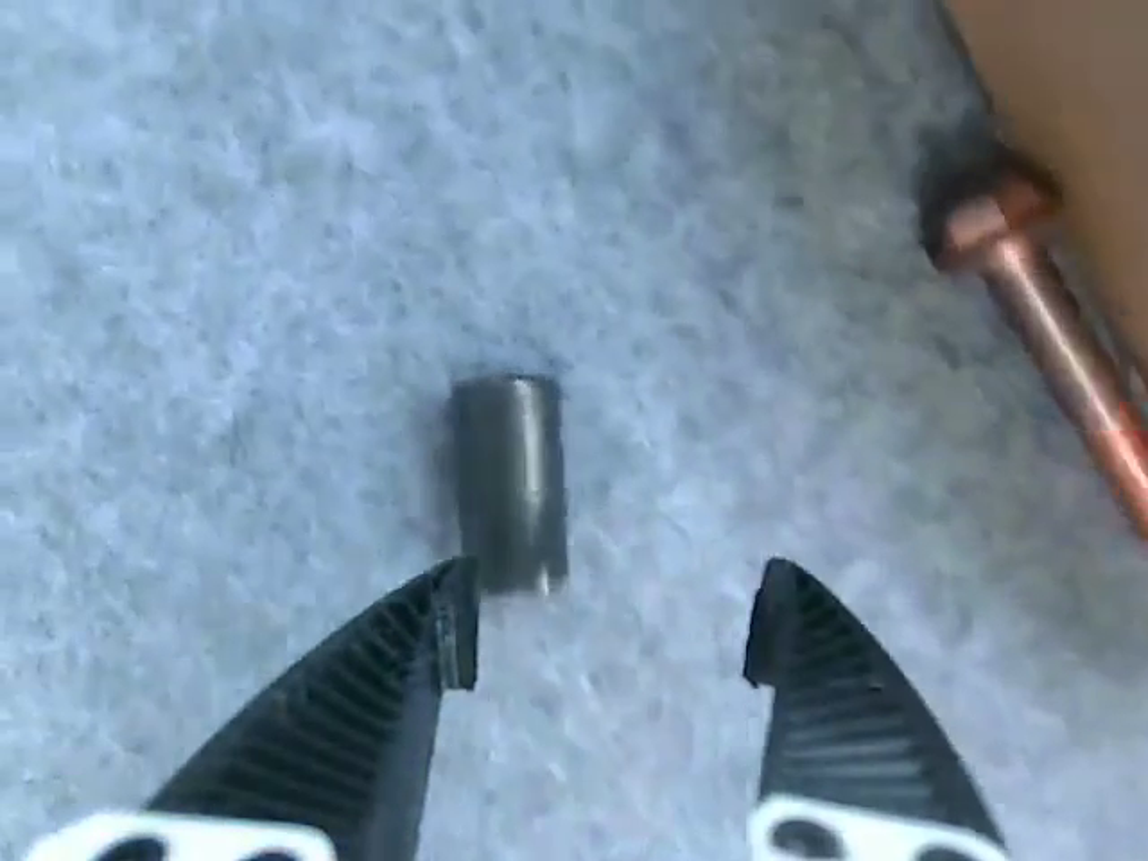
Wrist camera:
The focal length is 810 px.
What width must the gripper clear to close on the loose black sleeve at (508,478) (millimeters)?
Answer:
19
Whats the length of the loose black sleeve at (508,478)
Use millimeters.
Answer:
37
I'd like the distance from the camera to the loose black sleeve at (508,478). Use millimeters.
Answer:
137
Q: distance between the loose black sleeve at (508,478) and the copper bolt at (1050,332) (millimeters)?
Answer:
94
